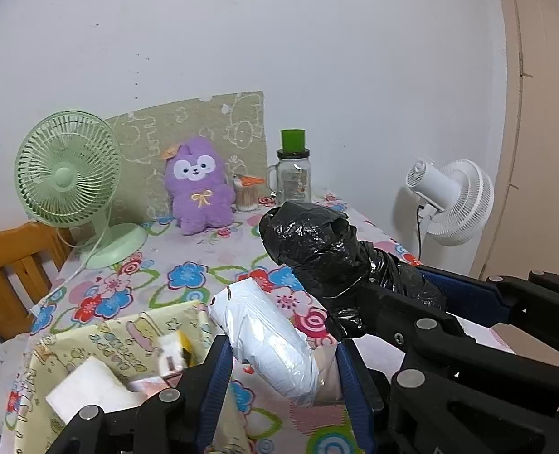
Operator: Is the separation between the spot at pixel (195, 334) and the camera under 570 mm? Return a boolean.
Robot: true
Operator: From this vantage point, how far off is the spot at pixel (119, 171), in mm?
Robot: approximately 442 mm
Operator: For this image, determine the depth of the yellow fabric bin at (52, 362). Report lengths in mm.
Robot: approximately 193 mm
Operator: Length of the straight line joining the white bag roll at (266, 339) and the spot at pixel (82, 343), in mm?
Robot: approximately 228 mm
